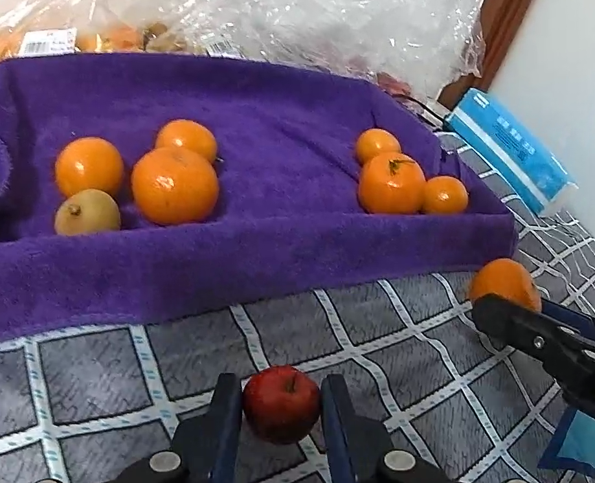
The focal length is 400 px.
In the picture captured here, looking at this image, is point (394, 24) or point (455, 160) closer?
point (455, 160)

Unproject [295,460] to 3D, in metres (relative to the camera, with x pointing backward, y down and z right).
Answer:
(-0.121, 0.074, 0.000)

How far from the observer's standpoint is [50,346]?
0.12 metres

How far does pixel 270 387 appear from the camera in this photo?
10.6 centimetres

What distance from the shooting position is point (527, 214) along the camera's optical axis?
0.34 meters

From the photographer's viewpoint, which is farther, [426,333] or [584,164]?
[584,164]

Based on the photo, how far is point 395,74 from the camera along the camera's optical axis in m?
0.47

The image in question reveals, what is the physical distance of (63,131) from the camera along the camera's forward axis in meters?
0.21

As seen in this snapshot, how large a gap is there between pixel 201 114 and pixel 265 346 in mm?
192

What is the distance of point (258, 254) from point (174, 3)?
0.965ft

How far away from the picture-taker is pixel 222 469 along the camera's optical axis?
73 mm

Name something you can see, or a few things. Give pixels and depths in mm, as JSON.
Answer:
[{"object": "small red apple", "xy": [281, 403], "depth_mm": 104}]

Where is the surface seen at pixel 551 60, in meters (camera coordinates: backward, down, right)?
(-0.517, -0.314, 0.424)

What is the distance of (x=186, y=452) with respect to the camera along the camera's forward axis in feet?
0.25

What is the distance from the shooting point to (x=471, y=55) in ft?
1.56

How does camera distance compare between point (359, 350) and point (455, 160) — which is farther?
point (455, 160)

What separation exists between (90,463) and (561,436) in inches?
8.63

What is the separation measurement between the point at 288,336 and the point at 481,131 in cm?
36.0
